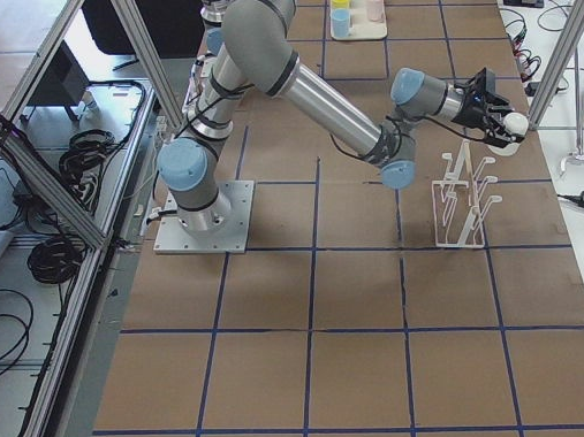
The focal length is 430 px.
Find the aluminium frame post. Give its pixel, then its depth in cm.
(575, 24), 110.6 cm
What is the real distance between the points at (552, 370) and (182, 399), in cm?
86.6
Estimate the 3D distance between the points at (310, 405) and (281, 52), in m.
0.733
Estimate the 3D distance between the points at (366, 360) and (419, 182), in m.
0.584
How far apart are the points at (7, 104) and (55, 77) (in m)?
0.896
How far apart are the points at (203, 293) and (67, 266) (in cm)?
116.4
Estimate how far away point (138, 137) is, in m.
2.329
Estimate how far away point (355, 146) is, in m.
0.907
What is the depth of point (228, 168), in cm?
132.8
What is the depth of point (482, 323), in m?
1.062
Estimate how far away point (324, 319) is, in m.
1.080
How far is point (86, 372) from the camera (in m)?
1.832
